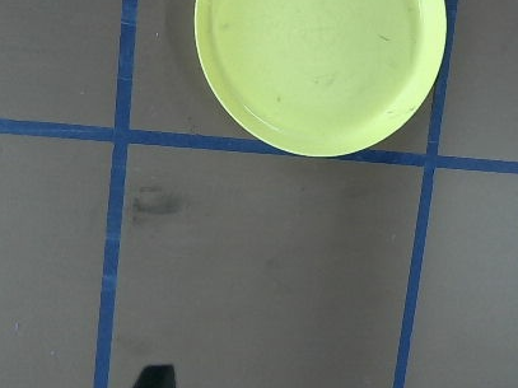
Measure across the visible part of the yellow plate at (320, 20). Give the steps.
Physical size ≈ 18.5 cm
Edge pixels: (195, 23), (446, 23)
Size in pixels = 446 − 195 = 251 px
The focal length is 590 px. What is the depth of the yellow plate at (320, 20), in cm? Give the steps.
Depth = focal length × physical size / size in pixels = 590 × 18.5 / 251 = 43.5 cm
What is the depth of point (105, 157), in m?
0.41
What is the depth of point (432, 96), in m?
0.46
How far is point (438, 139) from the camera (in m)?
0.47
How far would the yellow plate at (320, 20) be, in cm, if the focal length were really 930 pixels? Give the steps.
Depth = focal length × physical size / size in pixels = 930 × 18.5 / 251 = 68.5 cm
